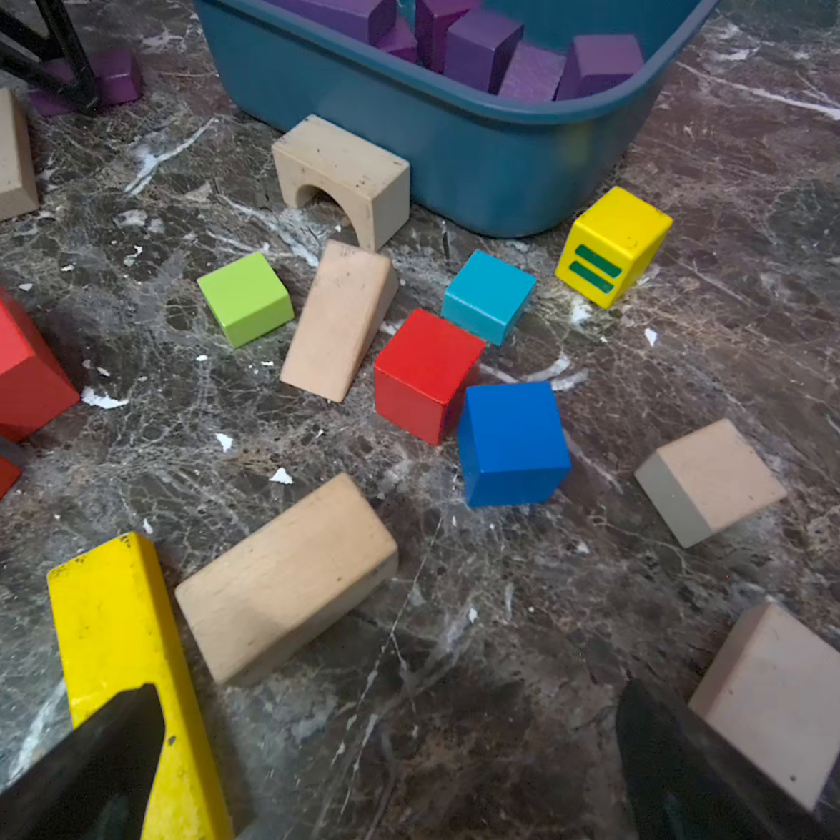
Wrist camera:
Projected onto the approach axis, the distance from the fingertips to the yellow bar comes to 36 mm.
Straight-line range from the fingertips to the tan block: 52 mm.
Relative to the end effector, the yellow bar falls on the left.
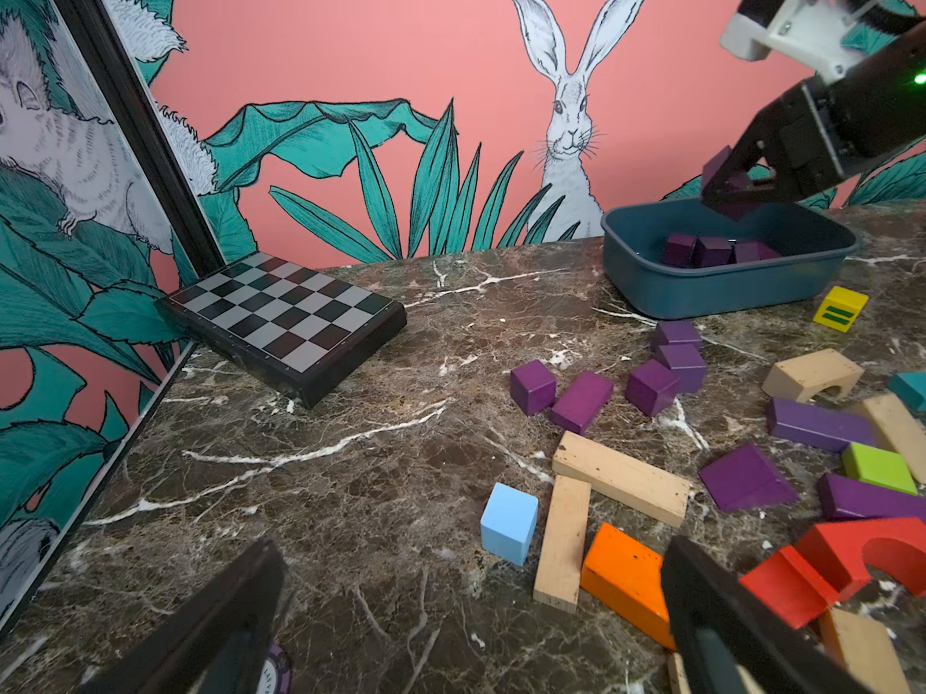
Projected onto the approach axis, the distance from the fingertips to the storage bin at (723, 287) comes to 309 mm.
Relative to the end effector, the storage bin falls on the right.
